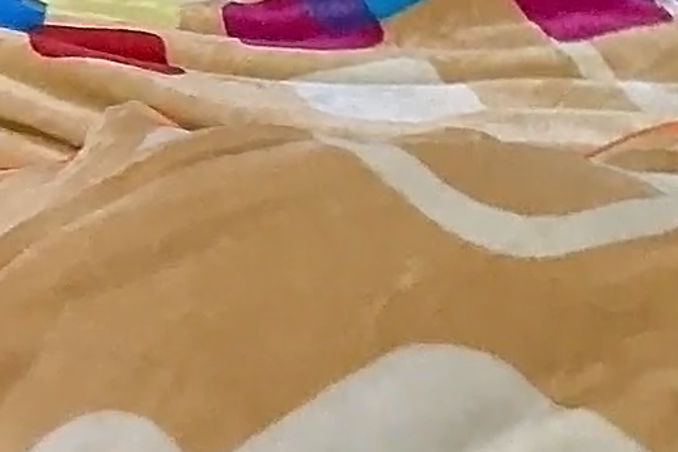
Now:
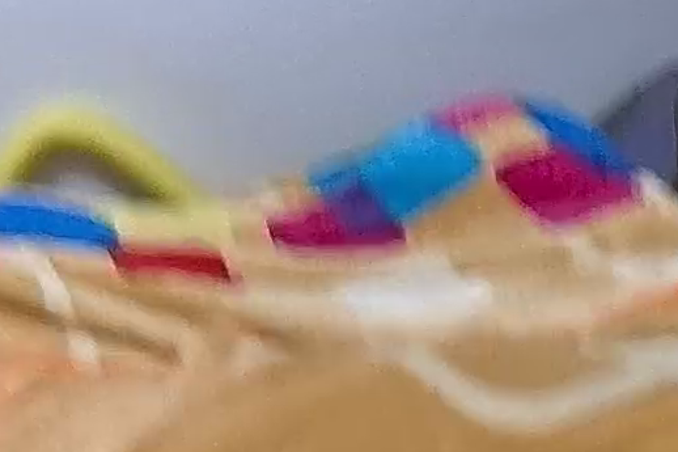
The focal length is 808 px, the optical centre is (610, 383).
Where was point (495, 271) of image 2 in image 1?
[486, 79]
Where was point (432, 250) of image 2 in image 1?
[413, 51]
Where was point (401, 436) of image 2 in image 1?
[345, 253]
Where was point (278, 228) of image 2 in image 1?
[234, 13]
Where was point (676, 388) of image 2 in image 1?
out of view
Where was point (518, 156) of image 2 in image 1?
out of view
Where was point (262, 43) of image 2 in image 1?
out of view
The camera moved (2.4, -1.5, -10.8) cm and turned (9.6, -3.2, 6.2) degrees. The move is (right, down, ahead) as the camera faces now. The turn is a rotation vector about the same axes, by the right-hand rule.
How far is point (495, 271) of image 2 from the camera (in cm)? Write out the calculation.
Same point in image 1: (486, 79)
Lens distortion: too large to triangulate
Depth by eye ≈ 65.1 cm
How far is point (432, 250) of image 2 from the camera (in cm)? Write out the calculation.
Same point in image 1: (413, 51)
Lens distortion: too large to triangulate
Depth by eye ≈ 68.1 cm
